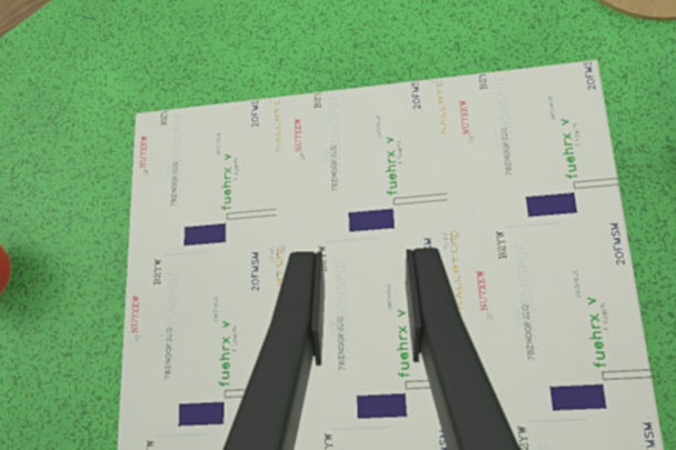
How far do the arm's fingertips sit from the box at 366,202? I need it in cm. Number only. 8.7
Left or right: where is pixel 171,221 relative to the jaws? left
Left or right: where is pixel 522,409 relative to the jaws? right
